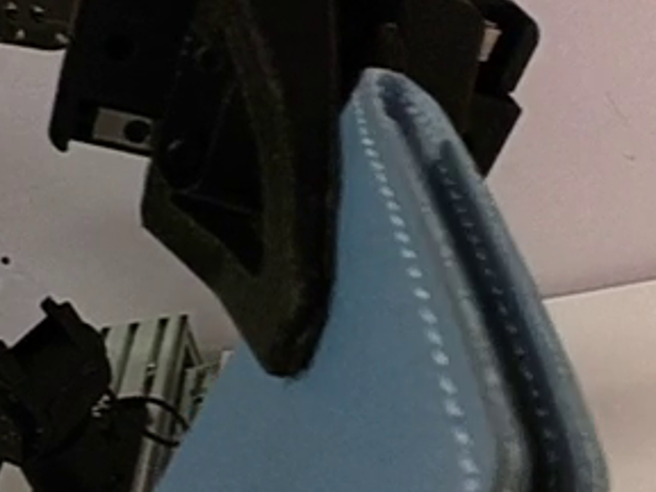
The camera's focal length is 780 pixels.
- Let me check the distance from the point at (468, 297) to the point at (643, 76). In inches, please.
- 22.8 inches
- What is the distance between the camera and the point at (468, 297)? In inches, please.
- 2.9 inches
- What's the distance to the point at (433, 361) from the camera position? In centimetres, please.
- 6.8 centimetres
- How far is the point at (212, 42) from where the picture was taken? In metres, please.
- 0.138 metres
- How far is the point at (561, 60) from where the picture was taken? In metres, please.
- 0.576 metres
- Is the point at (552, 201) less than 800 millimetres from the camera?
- yep
